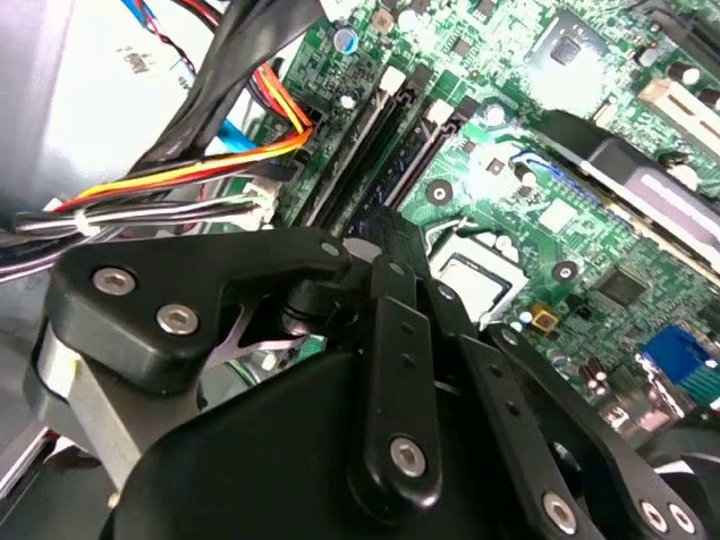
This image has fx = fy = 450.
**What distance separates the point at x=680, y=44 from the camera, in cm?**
About 16.2 centimeters

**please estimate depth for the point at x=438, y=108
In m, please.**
About 0.162 meters

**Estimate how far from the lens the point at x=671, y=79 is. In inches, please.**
About 6.5 inches

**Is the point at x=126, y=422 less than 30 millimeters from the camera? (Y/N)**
N

